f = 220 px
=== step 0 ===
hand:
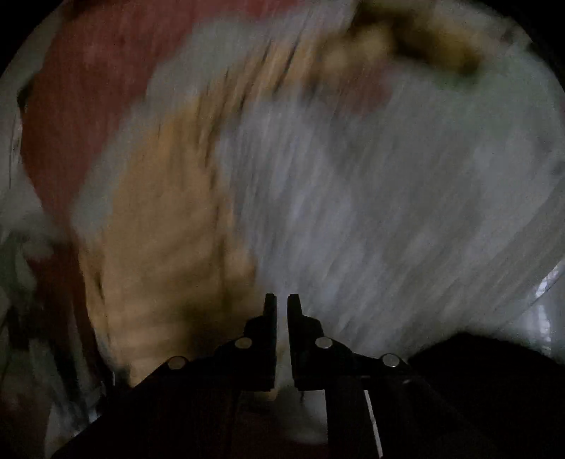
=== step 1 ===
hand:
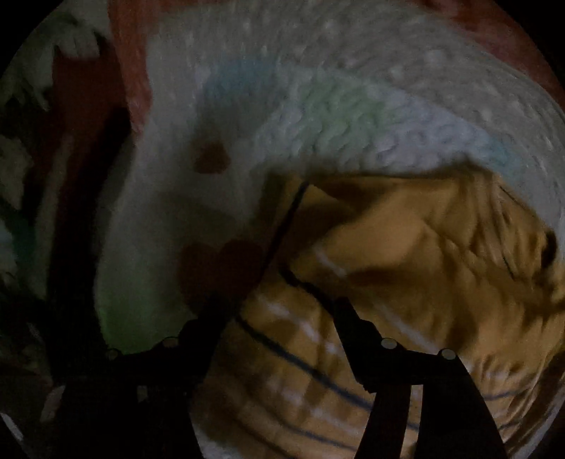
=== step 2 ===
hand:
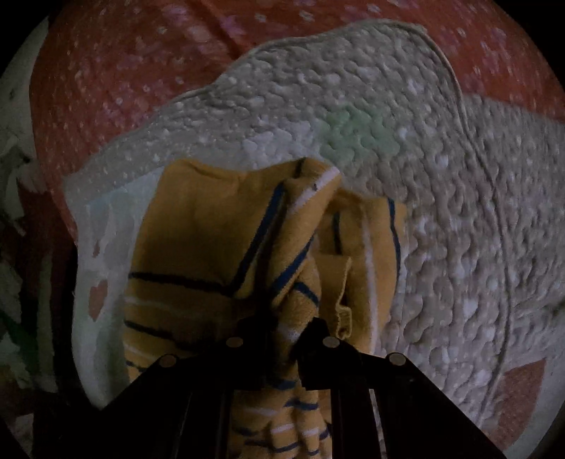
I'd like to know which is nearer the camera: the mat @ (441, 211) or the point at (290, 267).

the point at (290, 267)

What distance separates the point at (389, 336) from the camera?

12.1 cm

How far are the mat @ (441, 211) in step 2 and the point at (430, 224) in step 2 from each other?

1.5 cm

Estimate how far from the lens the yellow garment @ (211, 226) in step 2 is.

13.7 cm

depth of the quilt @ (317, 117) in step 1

17.2 cm

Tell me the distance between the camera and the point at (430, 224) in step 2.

13.2 cm

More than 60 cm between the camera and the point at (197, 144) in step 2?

no

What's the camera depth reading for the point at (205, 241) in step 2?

13.5 cm

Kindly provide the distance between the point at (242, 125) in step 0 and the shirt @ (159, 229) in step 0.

14.9 cm

